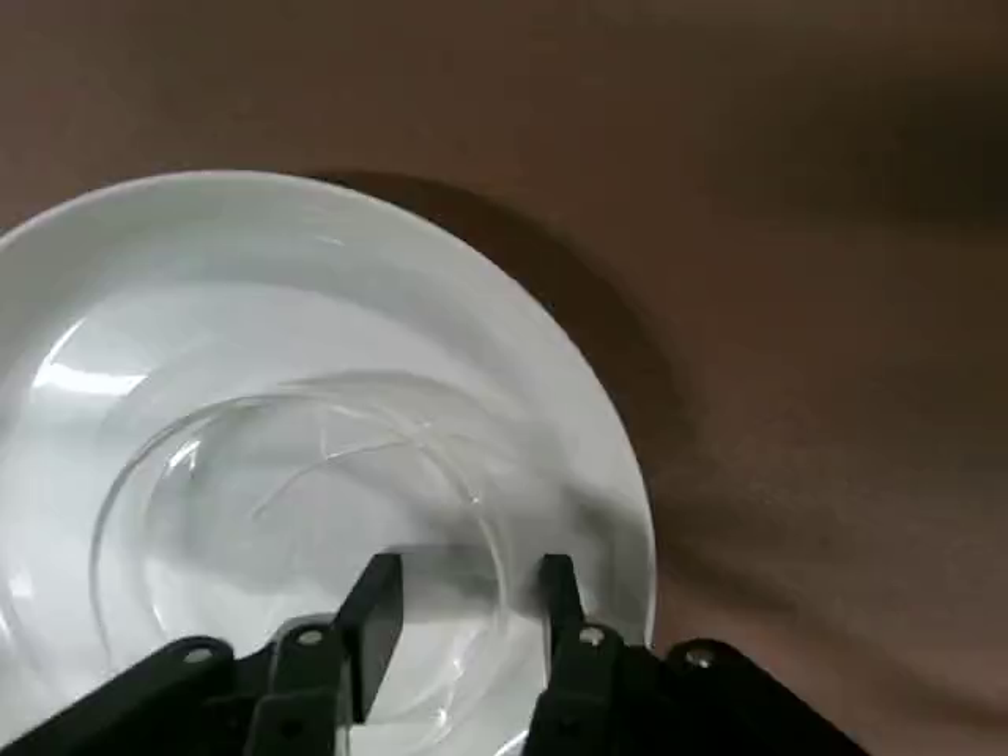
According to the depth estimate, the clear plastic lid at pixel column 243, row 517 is 159 millimeters from the camera.
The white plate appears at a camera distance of 145 millimeters.
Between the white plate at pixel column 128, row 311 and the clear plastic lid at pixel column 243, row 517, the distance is 58 millimeters.
